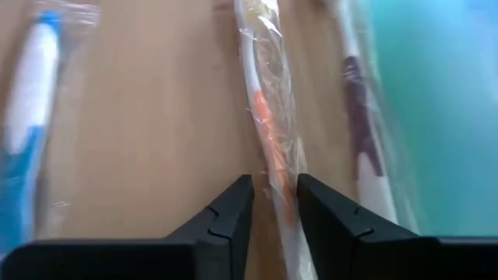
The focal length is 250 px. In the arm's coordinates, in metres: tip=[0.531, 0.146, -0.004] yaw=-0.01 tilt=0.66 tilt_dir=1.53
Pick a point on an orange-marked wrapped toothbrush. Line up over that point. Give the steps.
Orange-marked wrapped toothbrush: at (268, 117)
Going straight down, the gripper lands at: (278, 181)
Offset right in the image ≈ -0.005 m
Offset up in the image ≈ 0.023 m
Image right, in the arm's axes = (cos(yaw), sin(yaw)) = (cos(-0.01), sin(-0.01)) = (1.000, -0.010)
Image up, in the arm's axes = (-sin(yaw), cos(yaw)) = (0.010, 1.000)
Move = offset right * image right + offset up * image up = -0.005 * (1.000, -0.010) + 0.023 * (0.010, 1.000) = (-0.005, 0.023) m
Goal = tip + move = (0.531, 0.146) + (-0.005, 0.023) = (0.526, 0.169) m
Length of the move = sqrt((-0.005)^2 + 0.023^2) = 0.024 m
Already lined up (within 0.02 m)? 0.024 >= 0.02, so no
